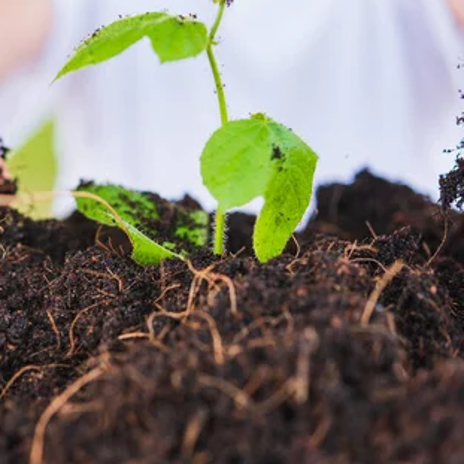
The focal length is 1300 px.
how long the green leaf at (135, 30) is in cm? 5.0
I'd like to know the distance between the plant stem at (223, 121) and the green leaf at (135, 30). I need it in cm. 4.2
What's the distance to the green leaf at (135, 30) from the camera position in cm? 42.3
Give the depth of the plant stem at (223, 121) relative to the camera. I need it in cm. 42.8
